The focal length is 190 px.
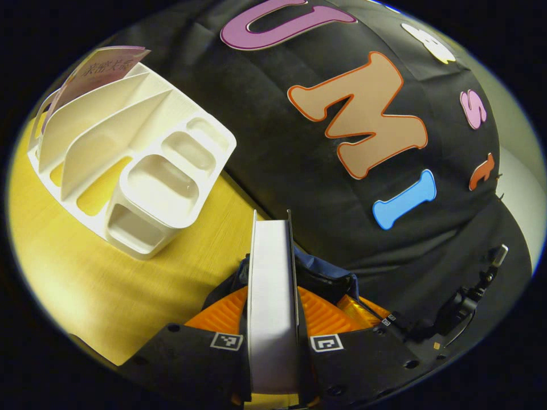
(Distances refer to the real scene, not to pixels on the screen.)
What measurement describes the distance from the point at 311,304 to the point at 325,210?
517 millimetres

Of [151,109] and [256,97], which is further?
[256,97]

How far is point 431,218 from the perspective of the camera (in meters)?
0.543

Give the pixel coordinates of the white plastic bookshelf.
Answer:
(141, 165)

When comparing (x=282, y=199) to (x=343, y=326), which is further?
(x=282, y=199)

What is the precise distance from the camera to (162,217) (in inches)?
6.10

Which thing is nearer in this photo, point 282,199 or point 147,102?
point 147,102

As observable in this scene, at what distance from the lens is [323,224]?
647 mm

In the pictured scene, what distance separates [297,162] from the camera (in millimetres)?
474

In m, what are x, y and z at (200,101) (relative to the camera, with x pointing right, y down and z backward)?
(-0.196, -0.315, -0.387)

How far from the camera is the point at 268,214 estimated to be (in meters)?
0.635

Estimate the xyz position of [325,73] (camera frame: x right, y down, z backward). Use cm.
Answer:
(11.2, -32.9, -28.8)

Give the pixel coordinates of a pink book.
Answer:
(103, 71)

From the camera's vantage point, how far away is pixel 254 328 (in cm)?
9.1

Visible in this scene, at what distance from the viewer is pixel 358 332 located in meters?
0.062

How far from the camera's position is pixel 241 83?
0.343m

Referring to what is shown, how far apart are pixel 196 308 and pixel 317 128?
0.500 metres

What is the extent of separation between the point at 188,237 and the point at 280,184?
1.029 ft

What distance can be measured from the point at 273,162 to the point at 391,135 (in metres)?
0.339
